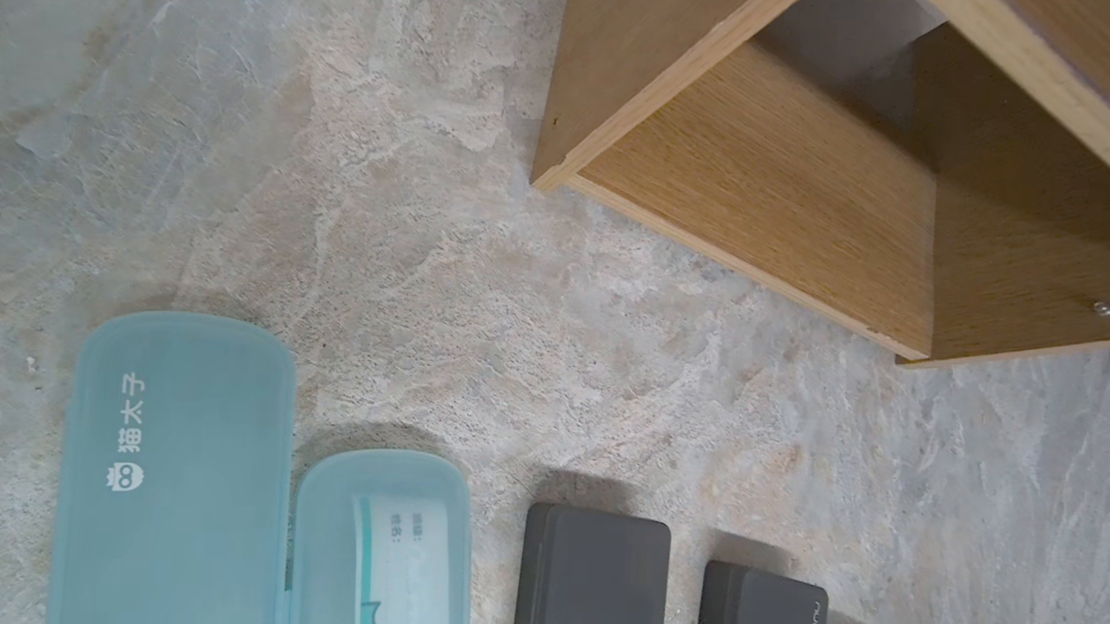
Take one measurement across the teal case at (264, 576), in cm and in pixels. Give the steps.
Real size ≈ 14.7 cm
Edges: (52, 569), (467, 584)
Apparent size = √((467 - 52)² + (584 - 569)²) = 415 px
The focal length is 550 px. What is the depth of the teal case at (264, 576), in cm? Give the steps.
Depth = focal length · real size / apparent size = 550 · 14.7 / 415 = 19.5 cm
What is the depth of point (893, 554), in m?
0.374
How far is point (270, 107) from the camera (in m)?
0.238
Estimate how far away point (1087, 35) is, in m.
0.166
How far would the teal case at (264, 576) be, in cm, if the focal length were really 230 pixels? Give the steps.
Depth = focal length · real size / apparent size = 230 · 14.7 / 415 = 8.1 cm
